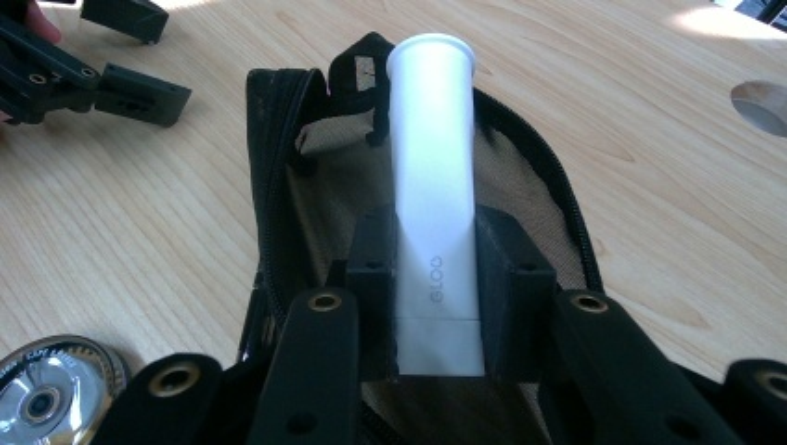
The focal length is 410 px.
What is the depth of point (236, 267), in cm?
18.2
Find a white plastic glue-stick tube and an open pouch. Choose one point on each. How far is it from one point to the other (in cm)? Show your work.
White plastic glue-stick tube: at (431, 167), depth ~ 11.1 cm
Open pouch: at (281, 156), depth ~ 12.3 cm
Offset in the image plane ~ 4.5 cm
Depth offset = 12.3 - 11.1 = 1.2 cm
Straight-line distance = sqrt(offset in the image plane**2 + depth offset**2) = sqrt(4.5**2 + 1.2**2) = 4.7 cm
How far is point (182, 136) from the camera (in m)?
0.221
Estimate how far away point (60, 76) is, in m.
0.172
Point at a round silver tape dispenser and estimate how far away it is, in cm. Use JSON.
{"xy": [51, 384], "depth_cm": 14.2}
